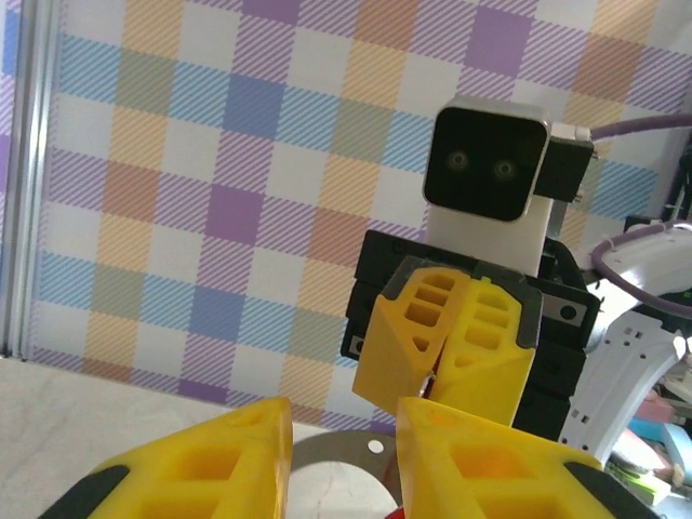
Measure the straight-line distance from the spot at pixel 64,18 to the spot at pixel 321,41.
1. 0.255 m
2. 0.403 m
2. 0.403 m
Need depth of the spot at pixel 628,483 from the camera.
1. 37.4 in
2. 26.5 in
2. 26.5 in
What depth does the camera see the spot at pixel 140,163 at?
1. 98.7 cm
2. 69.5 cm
2. 69.5 cm
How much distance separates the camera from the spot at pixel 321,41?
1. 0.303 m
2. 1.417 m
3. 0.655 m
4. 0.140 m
3. 0.655 m
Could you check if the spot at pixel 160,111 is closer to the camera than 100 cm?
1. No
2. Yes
2. Yes
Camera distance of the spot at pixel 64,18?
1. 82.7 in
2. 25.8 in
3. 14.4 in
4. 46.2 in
2. 25.8 in
